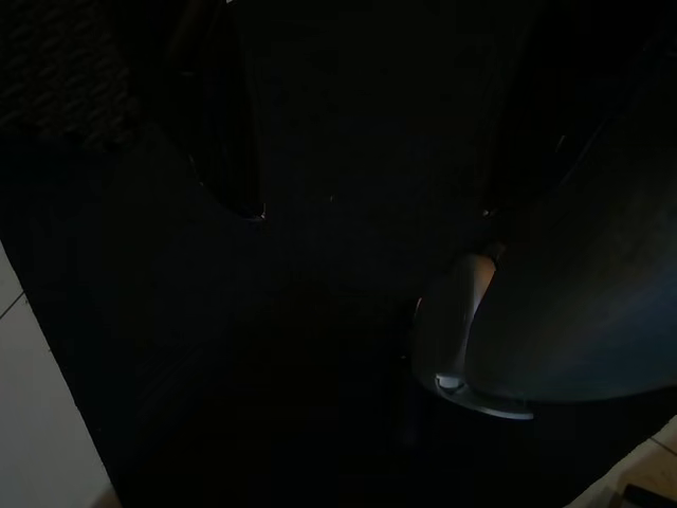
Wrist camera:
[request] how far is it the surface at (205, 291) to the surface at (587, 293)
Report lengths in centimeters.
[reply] It's about 54.0 cm.
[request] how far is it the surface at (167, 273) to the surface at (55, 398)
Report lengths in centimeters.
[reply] It's about 22.0 cm.
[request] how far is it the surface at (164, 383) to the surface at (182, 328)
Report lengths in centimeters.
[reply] It's about 8.3 cm.
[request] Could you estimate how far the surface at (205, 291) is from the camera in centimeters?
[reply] It's 62.0 cm away.
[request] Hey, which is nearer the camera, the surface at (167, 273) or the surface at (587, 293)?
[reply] Going with the surface at (587, 293).
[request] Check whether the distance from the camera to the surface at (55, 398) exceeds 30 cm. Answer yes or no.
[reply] yes
